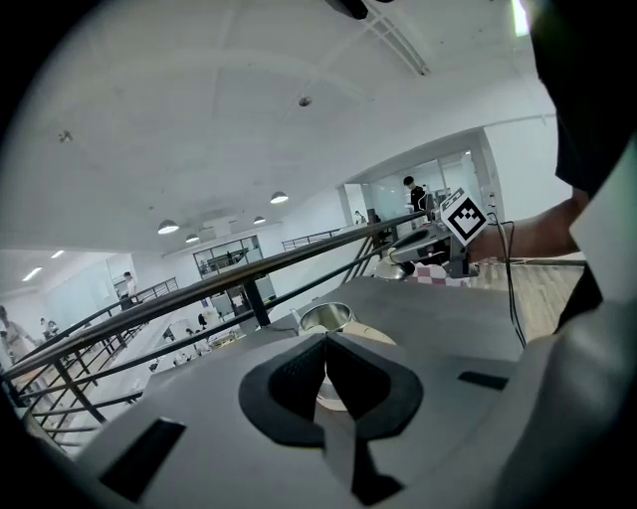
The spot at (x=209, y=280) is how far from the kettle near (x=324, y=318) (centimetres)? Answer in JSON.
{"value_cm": 56.6}
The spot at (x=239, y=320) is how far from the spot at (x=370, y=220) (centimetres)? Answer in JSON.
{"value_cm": 347.0}
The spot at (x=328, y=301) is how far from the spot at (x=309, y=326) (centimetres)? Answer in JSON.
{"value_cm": 45.7}
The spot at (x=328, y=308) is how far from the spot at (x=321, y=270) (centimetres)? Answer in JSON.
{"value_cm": 247.6}
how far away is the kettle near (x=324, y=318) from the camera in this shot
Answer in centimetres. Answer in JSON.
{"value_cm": 29.8}
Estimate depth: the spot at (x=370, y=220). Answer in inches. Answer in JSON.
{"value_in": 137.5}
